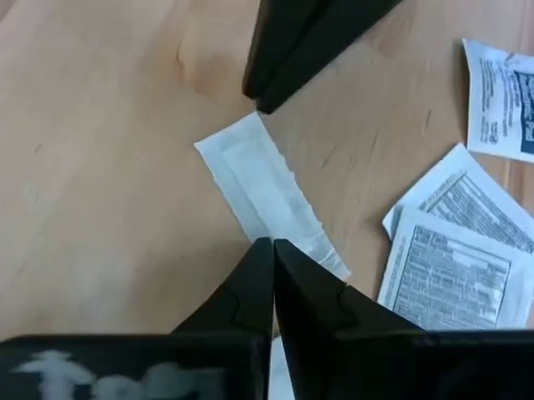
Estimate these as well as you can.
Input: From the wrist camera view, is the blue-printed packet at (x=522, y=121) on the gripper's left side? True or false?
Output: false
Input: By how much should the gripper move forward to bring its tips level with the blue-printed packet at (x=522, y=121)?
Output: 1.8 in
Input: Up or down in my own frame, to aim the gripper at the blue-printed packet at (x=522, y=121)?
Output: up
